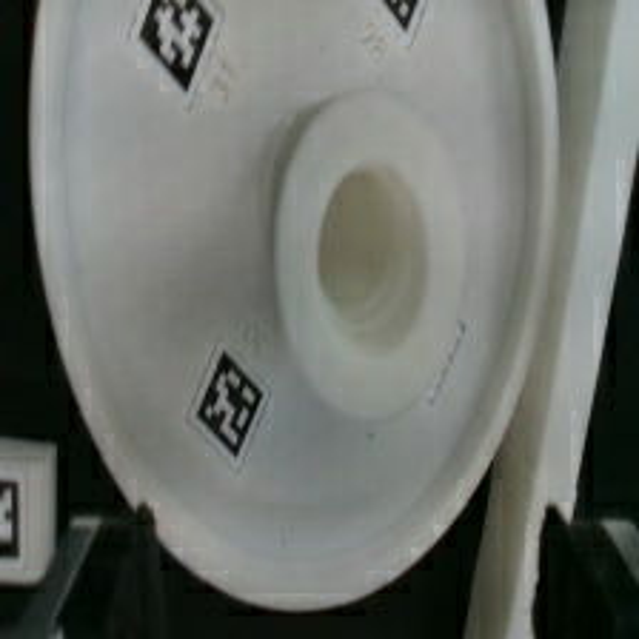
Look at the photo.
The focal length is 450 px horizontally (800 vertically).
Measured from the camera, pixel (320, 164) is 95 millimetres away.
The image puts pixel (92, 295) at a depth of 181 millimetres.
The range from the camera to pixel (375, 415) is 104 millimetres.
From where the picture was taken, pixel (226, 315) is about 192 millimetres away.
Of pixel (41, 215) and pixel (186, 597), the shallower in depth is pixel (41, 215).
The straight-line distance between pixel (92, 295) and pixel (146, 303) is 20 millimetres.
